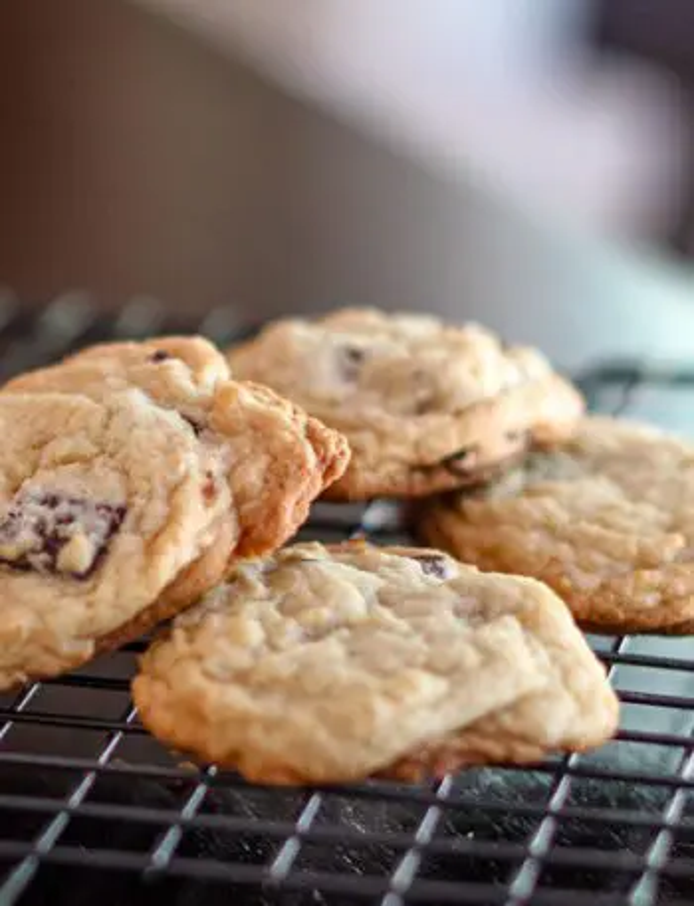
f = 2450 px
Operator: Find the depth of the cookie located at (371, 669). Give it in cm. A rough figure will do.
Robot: The cookie located at (371, 669) sits about 39 cm away.
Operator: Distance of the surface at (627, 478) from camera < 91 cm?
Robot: Yes
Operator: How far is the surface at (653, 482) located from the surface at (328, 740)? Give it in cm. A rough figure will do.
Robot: The distance is about 12 cm.
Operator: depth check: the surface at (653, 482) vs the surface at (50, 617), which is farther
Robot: The farther one is the surface at (653, 482).
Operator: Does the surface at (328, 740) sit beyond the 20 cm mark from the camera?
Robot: Yes
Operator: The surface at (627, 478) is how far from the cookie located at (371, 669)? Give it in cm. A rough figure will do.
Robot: Around 11 cm, point to point.
